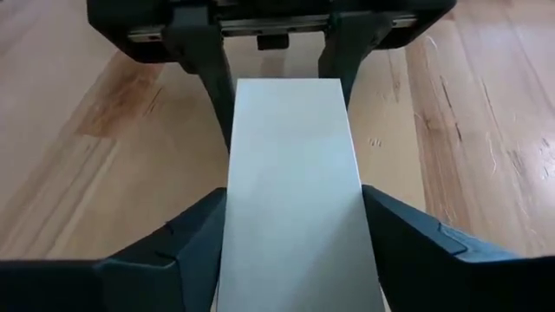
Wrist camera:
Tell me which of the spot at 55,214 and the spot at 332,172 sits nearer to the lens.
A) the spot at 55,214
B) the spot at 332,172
B) the spot at 332,172
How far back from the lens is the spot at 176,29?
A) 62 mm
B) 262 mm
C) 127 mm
C) 127 mm
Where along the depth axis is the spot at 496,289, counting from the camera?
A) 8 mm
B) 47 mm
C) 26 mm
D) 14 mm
B) 47 mm
